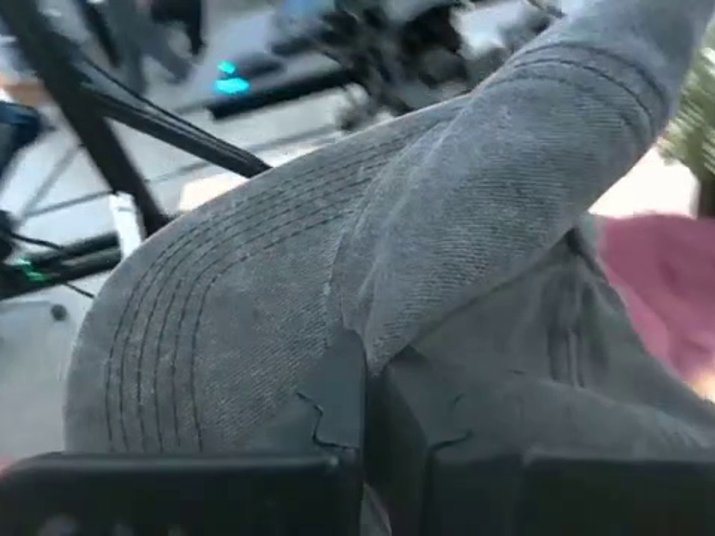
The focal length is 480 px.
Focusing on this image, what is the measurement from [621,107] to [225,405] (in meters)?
0.117

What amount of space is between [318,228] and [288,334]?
0.030 metres

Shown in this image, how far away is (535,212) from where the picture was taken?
0.112 metres

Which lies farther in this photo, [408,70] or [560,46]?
[408,70]

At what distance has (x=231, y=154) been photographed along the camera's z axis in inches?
22.91

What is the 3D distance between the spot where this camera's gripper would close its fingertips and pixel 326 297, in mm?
20

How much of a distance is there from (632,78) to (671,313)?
34.5 centimetres

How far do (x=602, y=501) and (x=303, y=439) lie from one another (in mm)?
34

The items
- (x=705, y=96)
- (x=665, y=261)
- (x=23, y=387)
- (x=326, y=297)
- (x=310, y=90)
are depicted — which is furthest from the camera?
(x=23, y=387)

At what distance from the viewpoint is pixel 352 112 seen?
1.377 feet

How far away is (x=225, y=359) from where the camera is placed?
0.388ft

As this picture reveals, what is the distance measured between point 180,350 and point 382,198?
0.214ft

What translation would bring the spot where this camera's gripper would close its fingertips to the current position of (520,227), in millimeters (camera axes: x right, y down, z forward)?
(35, -28, 1)

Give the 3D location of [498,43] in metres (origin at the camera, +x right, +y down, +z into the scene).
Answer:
(0.110, -0.177, 0.390)

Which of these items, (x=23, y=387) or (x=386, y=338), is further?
(x=23, y=387)

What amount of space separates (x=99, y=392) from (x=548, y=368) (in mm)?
114

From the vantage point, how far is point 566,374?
5.03 inches

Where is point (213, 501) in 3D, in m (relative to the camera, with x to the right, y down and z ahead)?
(-0.011, 0.017, 0.034)

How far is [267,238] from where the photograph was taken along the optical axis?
13.0 cm

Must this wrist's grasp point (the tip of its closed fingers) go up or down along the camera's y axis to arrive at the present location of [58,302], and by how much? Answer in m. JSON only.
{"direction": "down", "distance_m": 0.133}

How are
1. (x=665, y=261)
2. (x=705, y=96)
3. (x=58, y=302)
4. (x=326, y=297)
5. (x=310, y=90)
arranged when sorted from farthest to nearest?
(x=58, y=302) → (x=310, y=90) → (x=665, y=261) → (x=705, y=96) → (x=326, y=297)

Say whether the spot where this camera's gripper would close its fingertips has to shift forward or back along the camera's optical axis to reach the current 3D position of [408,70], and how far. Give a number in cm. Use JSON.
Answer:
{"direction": "forward", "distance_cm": 29.1}

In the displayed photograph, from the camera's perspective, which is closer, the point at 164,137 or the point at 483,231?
the point at 483,231

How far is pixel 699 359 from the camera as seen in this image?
0.376 m

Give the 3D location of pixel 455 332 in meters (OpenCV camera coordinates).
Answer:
(0.022, 0.015, 0.115)

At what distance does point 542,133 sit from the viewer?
4.52 inches

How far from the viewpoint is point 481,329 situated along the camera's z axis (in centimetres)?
11.9
